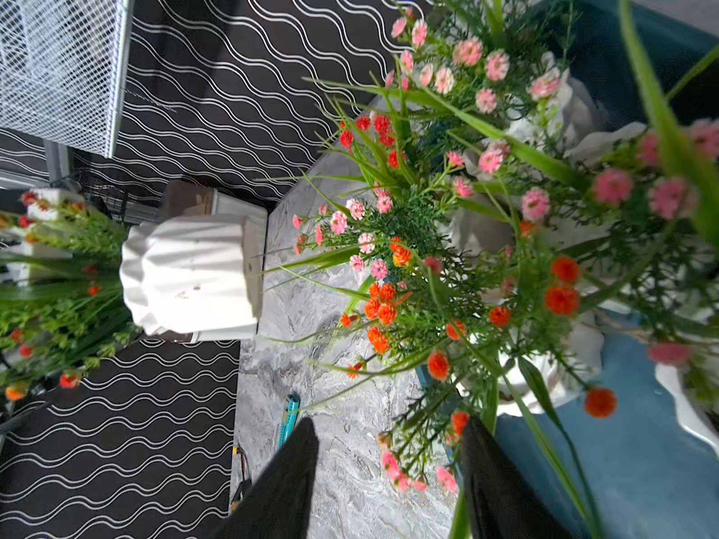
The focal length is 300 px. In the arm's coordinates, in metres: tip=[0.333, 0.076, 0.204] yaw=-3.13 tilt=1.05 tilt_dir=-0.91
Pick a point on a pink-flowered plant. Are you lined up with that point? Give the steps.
Pink-flowered plant: pixel (674, 199)
Where the gripper would land if it went straight down: (583, 397)
Error right in the picture ≈ 0.076 m
Error up in the picture ≈ 0.060 m
Picture right, in the arm's axes = (cos(yaw), sin(yaw)) = (cos(-3.13), sin(-3.13)) = (-1.000, -0.012)
Picture up, in the arm's axes = (-sin(yaw), cos(yaw)) = (0.012, -1.000)
Move = error right * picture right + error up * picture up = 0.076 * (-1.000, -0.012) + 0.060 * (0.012, -1.000) = (-0.075, -0.061) m
New position = tip + move = (0.333, 0.076) + (-0.075, -0.061) = (0.258, 0.015) m
Length of the move = sqrt((-0.075)^2 + (-0.061)^2) = 0.097 m
Lined up (within 0.02 m)? 0.097 >= 0.02, so no
